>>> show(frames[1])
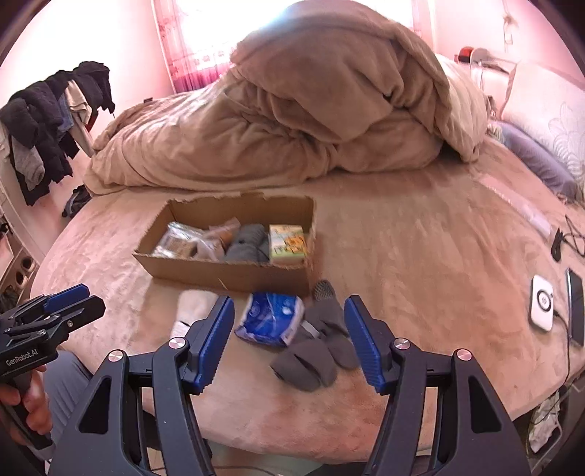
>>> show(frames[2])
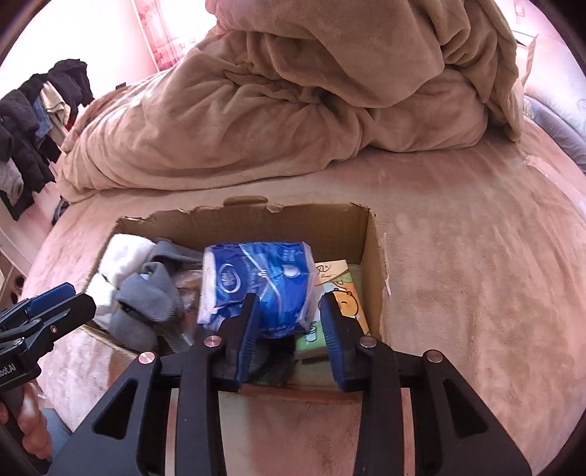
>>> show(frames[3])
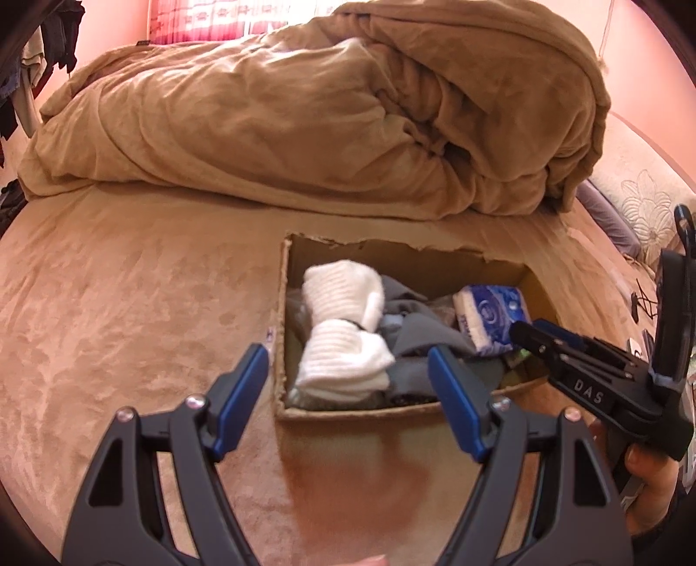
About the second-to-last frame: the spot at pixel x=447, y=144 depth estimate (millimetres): 279
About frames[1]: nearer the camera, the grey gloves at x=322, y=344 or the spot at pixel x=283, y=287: grey gloves at x=322, y=344
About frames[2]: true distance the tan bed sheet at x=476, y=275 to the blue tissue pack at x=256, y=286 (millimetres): 196
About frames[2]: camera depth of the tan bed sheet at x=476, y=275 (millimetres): 156
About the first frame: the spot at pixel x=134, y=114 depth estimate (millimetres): 666
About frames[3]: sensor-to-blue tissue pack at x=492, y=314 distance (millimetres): 192
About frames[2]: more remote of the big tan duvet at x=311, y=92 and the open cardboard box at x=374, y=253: big tan duvet
